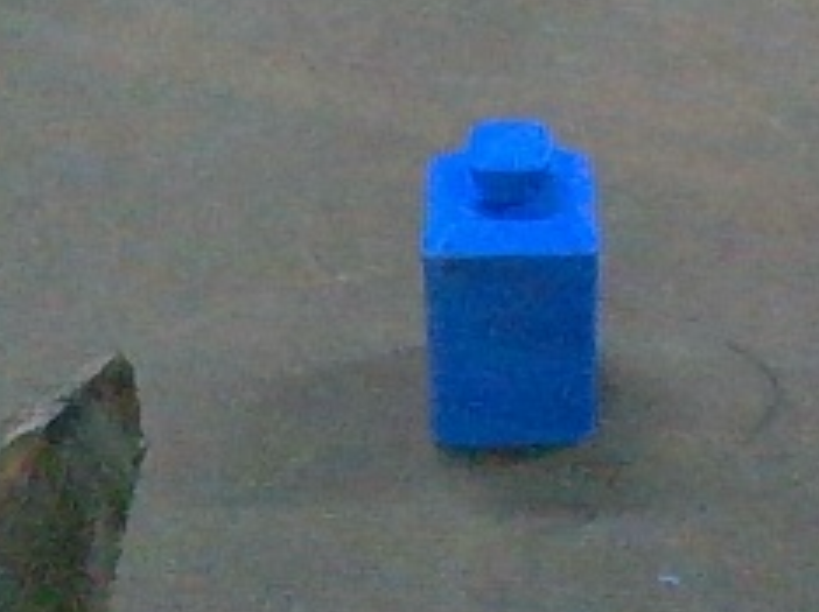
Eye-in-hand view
What's the blue bin seen at (509, 257)'s width in cm? Just the number. Answer: 4.5
Please report the distance between the lens and the blue bin seen at (509, 257). Give it in cm. Just the number. Answer: 36.9
I'd like the real length of the blue bin seen at (509, 257), please. Give it in cm. Just the number. Answer: 9.4
